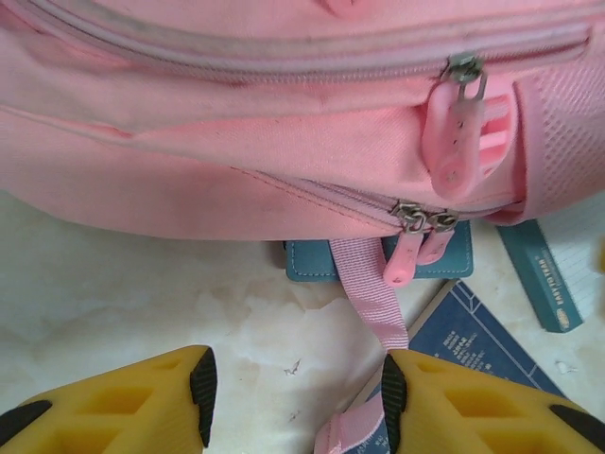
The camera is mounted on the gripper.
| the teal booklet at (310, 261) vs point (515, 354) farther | Point (515, 354) |
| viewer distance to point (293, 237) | 6.1 inches |
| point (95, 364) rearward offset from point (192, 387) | 3.1 inches |
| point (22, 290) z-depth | 6.0 inches |
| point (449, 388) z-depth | 2.8 inches |
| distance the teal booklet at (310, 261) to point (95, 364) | 4.0 inches |
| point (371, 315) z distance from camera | 6.6 inches |
